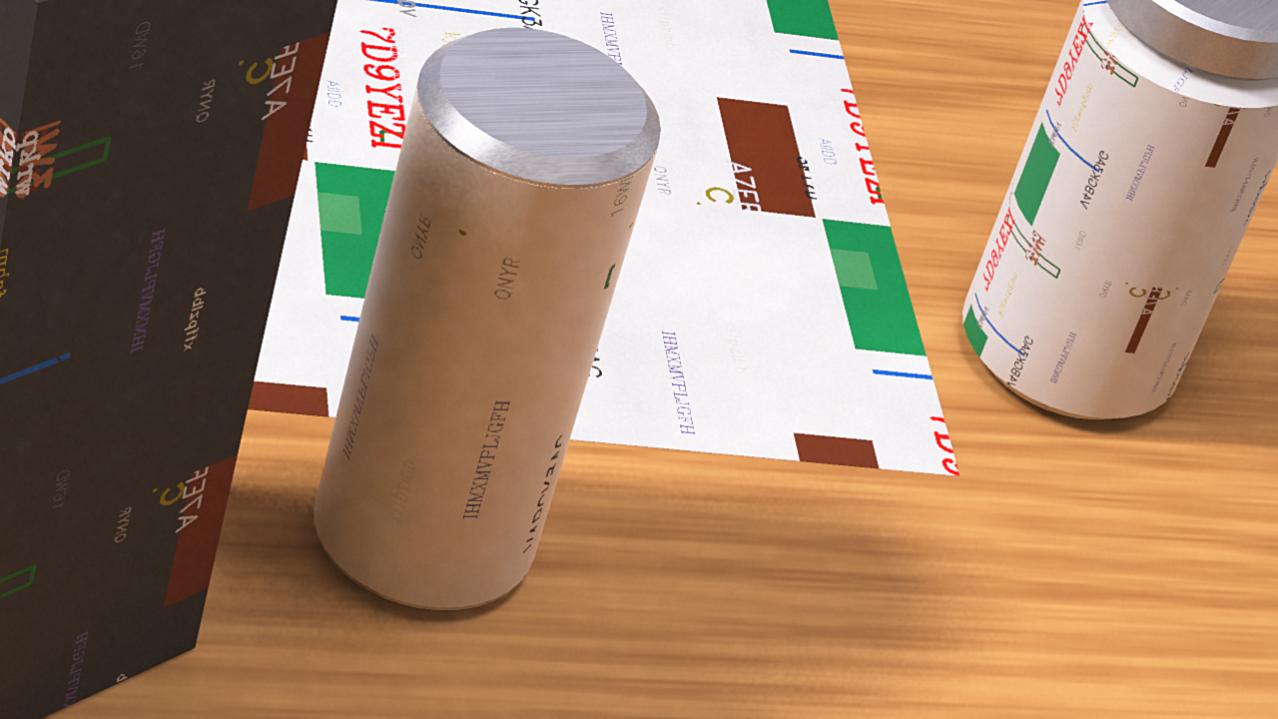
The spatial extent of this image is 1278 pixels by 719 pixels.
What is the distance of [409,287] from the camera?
743 millimetres

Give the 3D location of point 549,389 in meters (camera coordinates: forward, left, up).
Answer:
(0.758, 0.020, -0.007)

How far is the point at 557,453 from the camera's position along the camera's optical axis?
780 mm

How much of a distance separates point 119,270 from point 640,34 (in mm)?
357

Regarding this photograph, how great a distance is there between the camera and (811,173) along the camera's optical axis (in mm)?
966

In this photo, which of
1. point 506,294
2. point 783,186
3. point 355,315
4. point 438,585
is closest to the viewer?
point 506,294

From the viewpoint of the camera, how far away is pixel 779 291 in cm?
92.2

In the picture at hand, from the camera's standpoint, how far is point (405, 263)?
0.742 meters

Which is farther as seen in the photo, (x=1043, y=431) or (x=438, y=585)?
(x=1043, y=431)

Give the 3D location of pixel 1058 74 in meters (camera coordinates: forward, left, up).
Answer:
(0.870, -0.106, 0.072)

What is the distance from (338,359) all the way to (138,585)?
0.133 m

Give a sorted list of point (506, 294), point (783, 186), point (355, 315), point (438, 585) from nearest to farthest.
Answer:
point (506, 294) → point (438, 585) → point (355, 315) → point (783, 186)

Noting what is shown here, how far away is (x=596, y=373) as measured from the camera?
34.56 inches

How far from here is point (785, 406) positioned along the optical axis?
0.886 meters

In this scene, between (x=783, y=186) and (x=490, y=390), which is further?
(x=783, y=186)

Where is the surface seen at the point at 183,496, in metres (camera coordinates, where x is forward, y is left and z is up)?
(0.730, 0.096, -0.029)

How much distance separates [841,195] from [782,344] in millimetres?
73

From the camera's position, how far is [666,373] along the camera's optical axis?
88.4 cm

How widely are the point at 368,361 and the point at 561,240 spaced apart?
6.3 cm

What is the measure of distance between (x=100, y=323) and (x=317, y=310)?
7.92 inches

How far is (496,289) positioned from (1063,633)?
19.3cm

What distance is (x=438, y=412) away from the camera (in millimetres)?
757

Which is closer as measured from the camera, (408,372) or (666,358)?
(408,372)
